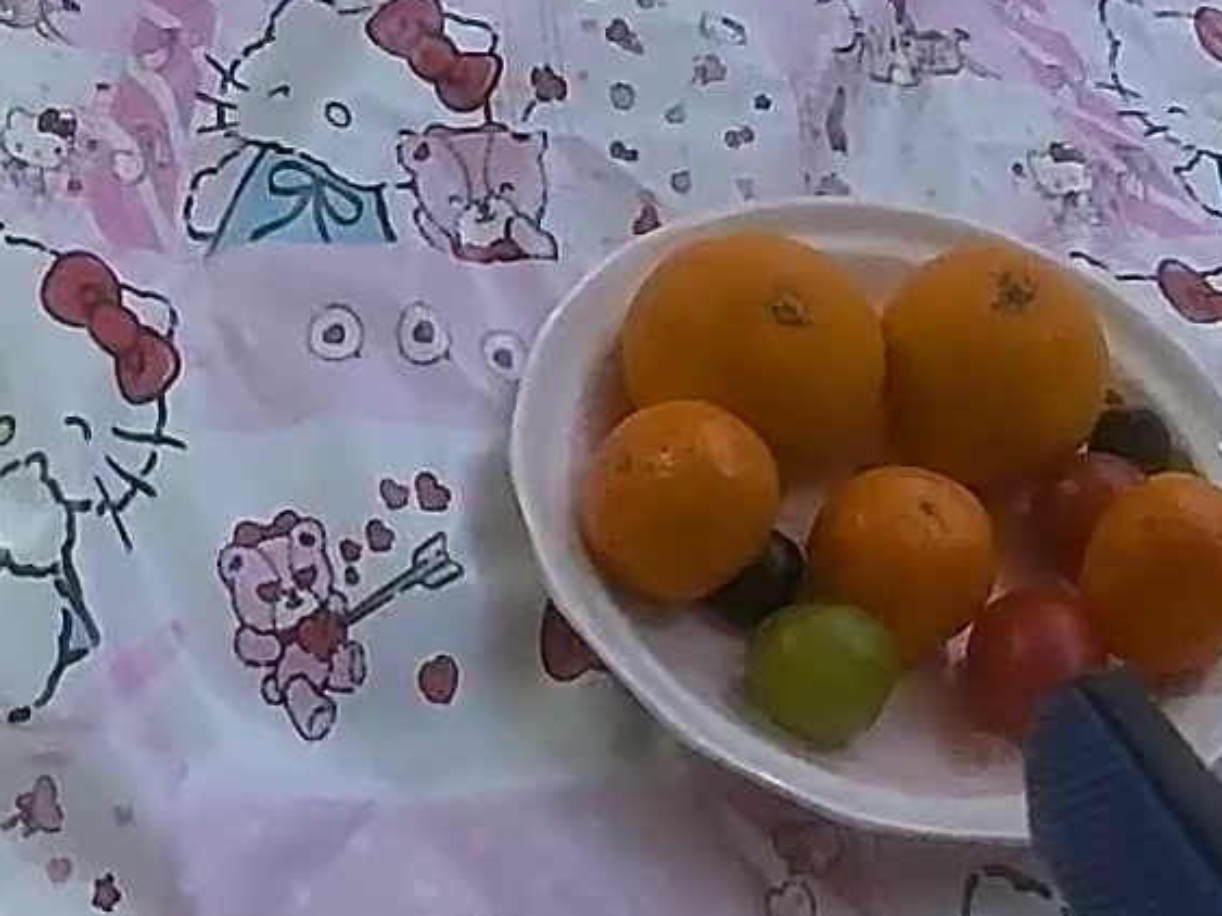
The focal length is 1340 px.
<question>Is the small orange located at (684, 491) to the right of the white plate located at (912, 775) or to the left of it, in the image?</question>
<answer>left</answer>
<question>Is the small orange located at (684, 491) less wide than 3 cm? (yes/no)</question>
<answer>No</answer>
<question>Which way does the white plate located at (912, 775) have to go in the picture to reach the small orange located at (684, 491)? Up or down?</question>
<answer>up</answer>
